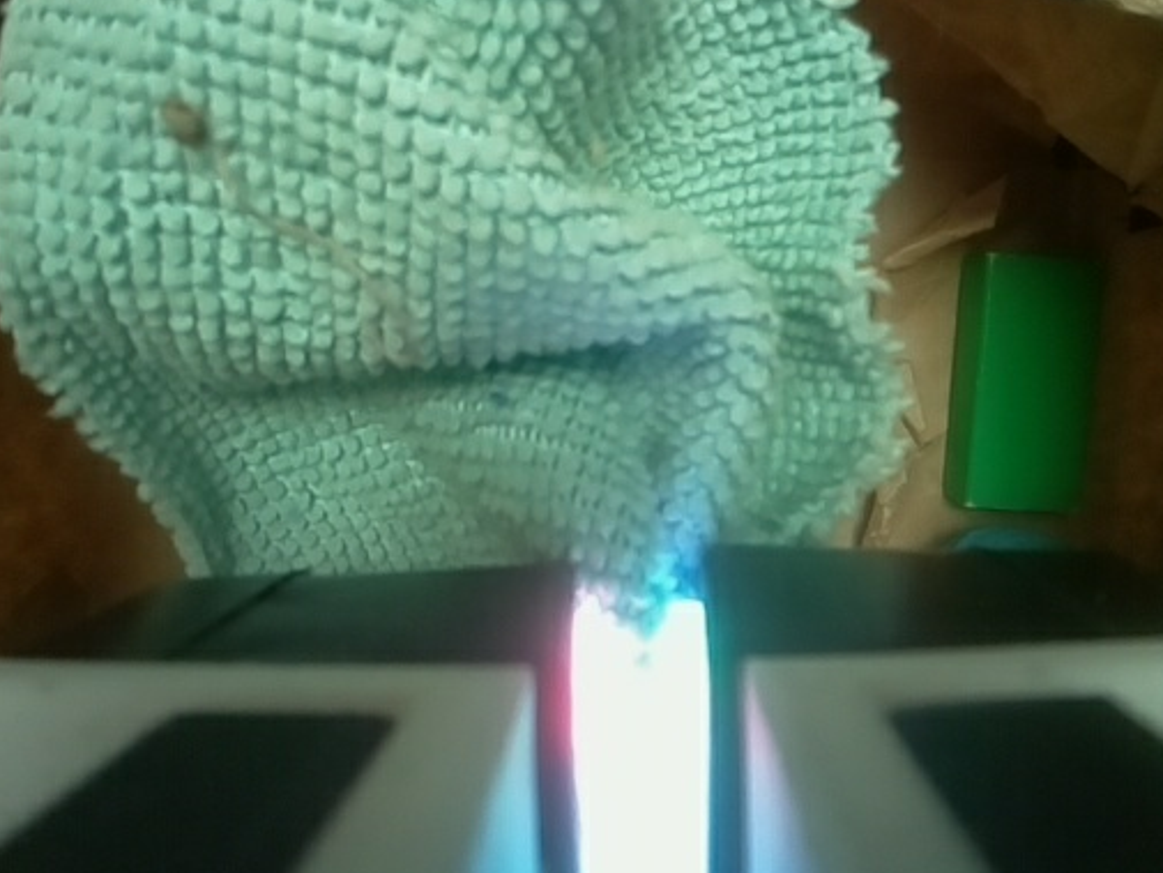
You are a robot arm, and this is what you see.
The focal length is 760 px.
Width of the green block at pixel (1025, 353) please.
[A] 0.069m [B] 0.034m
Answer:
[B]
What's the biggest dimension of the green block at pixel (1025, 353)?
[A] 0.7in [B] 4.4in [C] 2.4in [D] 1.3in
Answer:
[C]
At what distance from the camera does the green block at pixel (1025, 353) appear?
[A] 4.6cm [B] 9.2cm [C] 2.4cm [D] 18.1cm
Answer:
[D]
